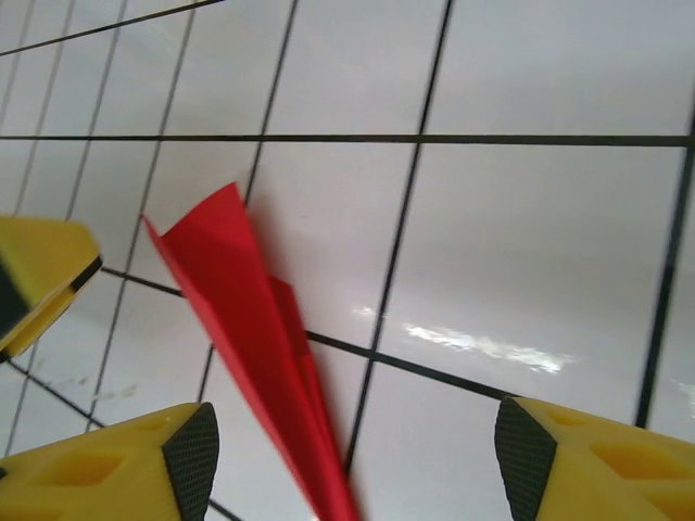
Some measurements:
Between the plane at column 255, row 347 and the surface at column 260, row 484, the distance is 7 centimetres.
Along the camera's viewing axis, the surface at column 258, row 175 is 24 centimetres out.
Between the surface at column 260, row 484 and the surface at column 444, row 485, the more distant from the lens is the surface at column 260, row 484.
